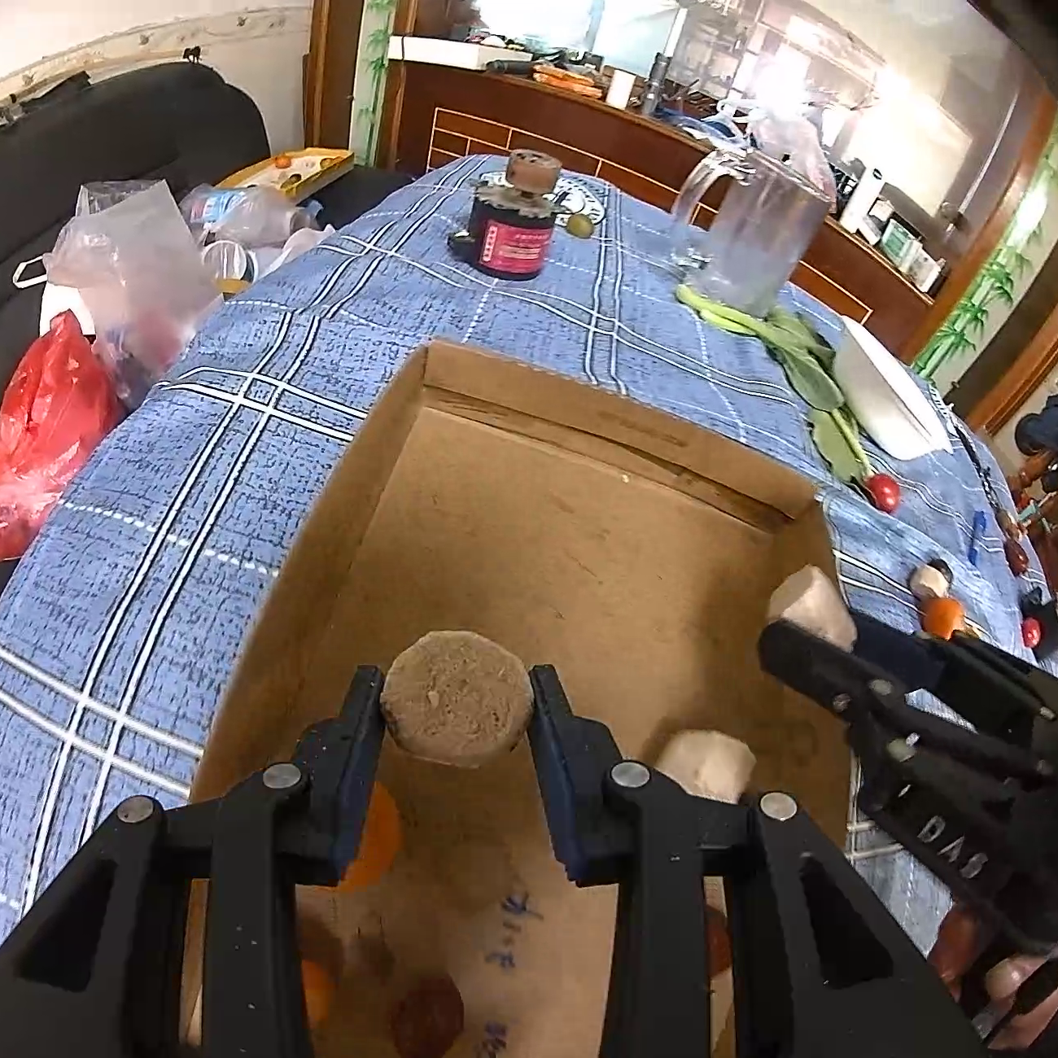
**between the round brown fruit and the cardboard tray which is further from camera**
cardboard tray

**need width of the round brown fruit
Report lengths in millimeters. Digits only.**
31

**What's the as-the-crow-flies distance from the pale chunk at x=706, y=763 to the round brown fruit at x=456, y=706 in millimeters? Digits only.**
94

